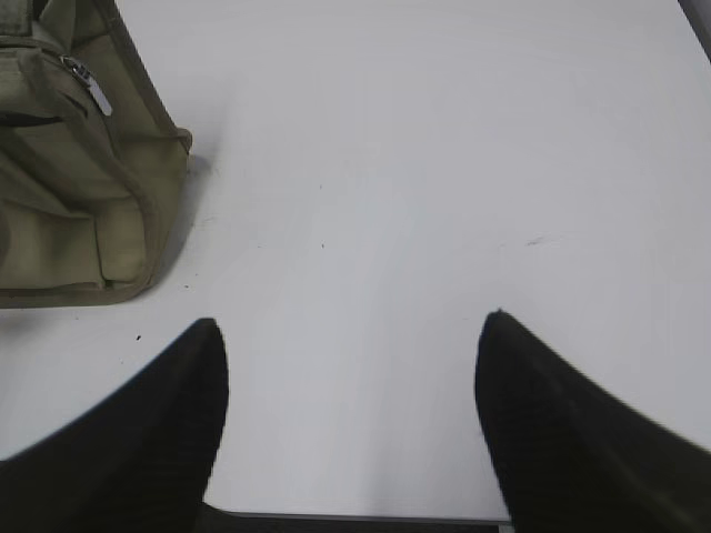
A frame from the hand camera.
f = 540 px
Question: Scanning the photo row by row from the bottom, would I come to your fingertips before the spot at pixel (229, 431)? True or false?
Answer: False.

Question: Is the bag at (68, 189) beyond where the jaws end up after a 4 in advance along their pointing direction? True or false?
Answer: True

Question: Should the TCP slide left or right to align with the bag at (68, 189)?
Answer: My answer: left.

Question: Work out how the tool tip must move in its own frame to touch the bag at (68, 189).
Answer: The gripper should go 6.6 in left, 1.3 in down and 8.7 in forward.

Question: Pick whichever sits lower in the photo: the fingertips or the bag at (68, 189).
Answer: In the photo, the fingertips appear lower than the bag at (68, 189).

